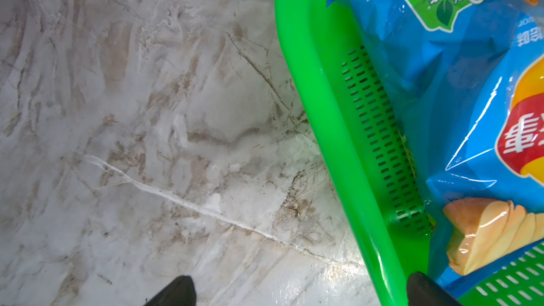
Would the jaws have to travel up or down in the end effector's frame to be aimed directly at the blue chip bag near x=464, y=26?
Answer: up
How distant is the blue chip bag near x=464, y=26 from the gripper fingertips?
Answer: about 144 millimeters
